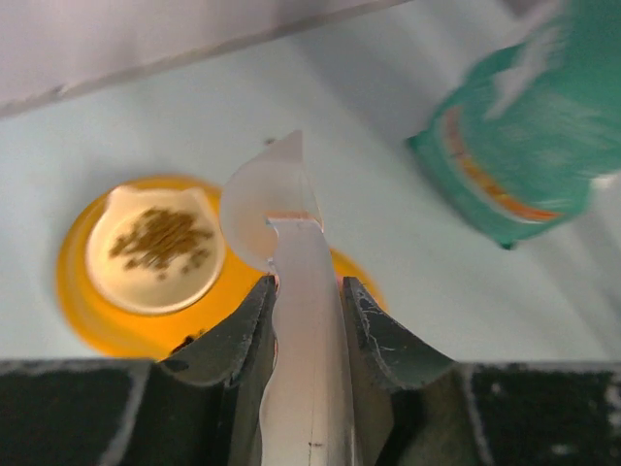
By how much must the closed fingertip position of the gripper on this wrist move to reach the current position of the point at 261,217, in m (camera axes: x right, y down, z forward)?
(-0.020, -0.024, 0.016)

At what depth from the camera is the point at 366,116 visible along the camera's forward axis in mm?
603

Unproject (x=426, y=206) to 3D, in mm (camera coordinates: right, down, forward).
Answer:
(158, -36, 567)

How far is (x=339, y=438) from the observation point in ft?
0.336

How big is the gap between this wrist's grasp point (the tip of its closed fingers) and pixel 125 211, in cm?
34.6

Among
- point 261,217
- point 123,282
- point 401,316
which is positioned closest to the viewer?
point 261,217

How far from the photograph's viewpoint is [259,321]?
0.099 metres

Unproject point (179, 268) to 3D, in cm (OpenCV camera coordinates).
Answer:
(-13.6, 3.7, 43.8)

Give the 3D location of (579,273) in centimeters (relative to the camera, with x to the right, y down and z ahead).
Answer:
(38.3, 5.7, 58.0)

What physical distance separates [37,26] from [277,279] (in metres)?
0.477

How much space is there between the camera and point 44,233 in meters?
0.451

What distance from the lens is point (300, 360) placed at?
0.116m

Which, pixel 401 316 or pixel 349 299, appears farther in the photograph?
pixel 401 316

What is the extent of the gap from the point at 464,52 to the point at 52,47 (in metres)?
0.603

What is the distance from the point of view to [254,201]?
0.560ft

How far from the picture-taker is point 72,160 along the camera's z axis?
488 mm

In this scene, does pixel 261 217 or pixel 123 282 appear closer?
pixel 261 217

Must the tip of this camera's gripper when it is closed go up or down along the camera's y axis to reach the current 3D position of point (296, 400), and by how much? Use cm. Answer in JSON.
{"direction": "down", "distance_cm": 2.5}

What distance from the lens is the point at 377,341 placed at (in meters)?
0.087

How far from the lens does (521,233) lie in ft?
1.660

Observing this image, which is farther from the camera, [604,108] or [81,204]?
[81,204]

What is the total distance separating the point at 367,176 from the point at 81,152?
353 millimetres

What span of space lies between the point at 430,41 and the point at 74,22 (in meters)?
0.521

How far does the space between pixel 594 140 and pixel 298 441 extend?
36.8 cm

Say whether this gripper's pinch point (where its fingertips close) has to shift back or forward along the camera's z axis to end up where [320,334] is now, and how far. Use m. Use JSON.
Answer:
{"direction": "back", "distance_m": 0.027}

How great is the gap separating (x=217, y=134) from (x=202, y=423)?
523 millimetres

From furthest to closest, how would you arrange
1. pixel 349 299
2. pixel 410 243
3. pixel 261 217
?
pixel 410 243
pixel 261 217
pixel 349 299
